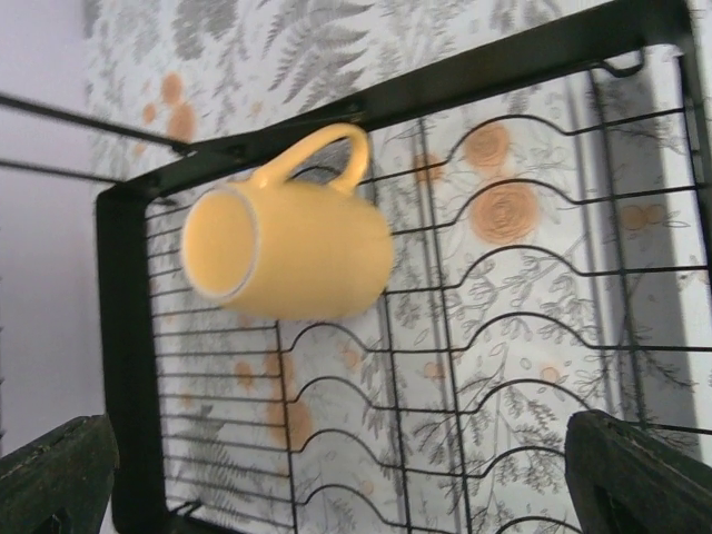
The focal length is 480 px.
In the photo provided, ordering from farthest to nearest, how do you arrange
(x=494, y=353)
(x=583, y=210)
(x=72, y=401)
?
(x=72, y=401) > (x=494, y=353) > (x=583, y=210)

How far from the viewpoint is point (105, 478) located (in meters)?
0.090

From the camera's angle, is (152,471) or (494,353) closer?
(494,353)

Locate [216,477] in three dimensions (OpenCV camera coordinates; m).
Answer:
(-0.121, 0.183, 0.410)

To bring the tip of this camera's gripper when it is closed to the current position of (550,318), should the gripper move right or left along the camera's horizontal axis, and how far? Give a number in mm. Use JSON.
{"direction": "right", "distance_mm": 110}

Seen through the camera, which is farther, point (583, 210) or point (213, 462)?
point (213, 462)

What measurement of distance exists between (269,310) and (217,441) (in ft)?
0.732

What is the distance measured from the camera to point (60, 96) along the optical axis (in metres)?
0.498

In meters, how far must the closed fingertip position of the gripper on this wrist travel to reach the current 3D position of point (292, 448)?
0.294

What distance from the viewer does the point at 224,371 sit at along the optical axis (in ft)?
1.331

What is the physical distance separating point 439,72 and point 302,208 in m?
0.096

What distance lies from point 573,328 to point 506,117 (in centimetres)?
12.3

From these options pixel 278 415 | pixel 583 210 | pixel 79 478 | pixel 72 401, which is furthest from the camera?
pixel 72 401

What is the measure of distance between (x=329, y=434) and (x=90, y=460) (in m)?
0.277

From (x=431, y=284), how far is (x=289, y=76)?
19.7 cm

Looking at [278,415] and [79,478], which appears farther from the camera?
[278,415]

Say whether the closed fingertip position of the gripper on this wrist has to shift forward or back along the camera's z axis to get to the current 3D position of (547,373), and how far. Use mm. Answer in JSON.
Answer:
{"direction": "forward", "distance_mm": 177}

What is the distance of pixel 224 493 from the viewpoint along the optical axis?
40.6cm

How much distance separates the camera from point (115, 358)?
393mm

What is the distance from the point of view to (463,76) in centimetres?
24.4

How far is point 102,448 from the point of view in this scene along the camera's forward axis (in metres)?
0.090

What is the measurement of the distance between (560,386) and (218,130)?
0.328m

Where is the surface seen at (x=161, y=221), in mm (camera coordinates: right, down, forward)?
(-185, -43, 448)

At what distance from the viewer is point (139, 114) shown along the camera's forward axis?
1.546 feet

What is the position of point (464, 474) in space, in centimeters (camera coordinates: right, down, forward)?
(6.5, 12.6, 29.5)

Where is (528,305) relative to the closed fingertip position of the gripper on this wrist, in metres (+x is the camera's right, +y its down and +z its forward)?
(0.101, -0.013, 0.182)

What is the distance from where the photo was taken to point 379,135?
12.89 inches
